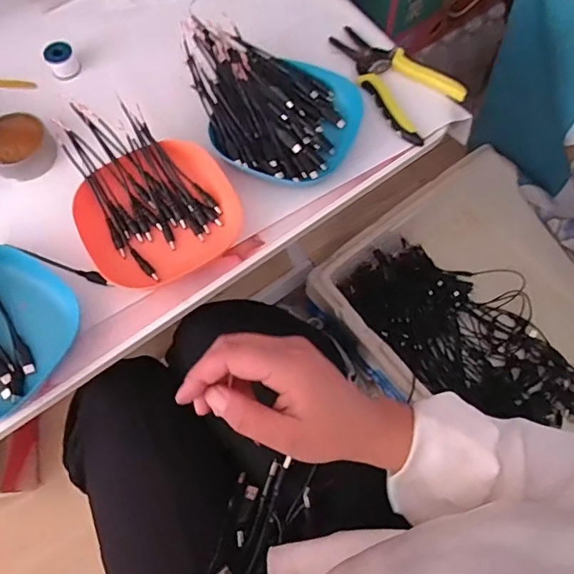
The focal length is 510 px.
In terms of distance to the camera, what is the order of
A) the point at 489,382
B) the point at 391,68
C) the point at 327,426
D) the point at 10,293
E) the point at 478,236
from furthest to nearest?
the point at 478,236 > the point at 489,382 > the point at 391,68 > the point at 10,293 > the point at 327,426

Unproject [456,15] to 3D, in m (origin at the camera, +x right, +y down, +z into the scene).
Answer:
(0.301, -0.482, 0.903)

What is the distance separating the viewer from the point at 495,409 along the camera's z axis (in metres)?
0.839

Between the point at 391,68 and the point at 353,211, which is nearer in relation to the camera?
the point at 391,68

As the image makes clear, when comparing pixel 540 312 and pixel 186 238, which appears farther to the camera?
pixel 540 312

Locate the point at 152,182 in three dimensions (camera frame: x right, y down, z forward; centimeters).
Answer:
(-12.7, -9.9, 48.3)

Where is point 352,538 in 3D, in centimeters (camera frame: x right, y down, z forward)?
(4.7, 17.9, 36.3)

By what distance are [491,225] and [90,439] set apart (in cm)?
80.9

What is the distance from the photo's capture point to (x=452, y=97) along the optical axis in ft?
1.754

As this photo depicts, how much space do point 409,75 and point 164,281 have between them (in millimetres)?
336

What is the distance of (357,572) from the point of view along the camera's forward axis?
304 millimetres

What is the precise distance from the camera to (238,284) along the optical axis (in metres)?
0.974

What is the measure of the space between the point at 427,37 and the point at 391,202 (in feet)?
0.955

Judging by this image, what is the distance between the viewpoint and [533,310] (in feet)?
3.095

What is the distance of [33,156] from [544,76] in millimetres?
663

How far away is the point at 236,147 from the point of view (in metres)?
0.492

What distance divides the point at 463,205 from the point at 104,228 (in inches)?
29.82

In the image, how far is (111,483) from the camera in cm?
46.5

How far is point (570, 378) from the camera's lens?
2.953 feet

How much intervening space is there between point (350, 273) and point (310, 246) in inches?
3.57

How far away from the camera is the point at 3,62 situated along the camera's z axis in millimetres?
567

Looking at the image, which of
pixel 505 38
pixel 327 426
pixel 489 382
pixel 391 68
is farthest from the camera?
pixel 489 382

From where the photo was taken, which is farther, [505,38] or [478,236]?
[478,236]
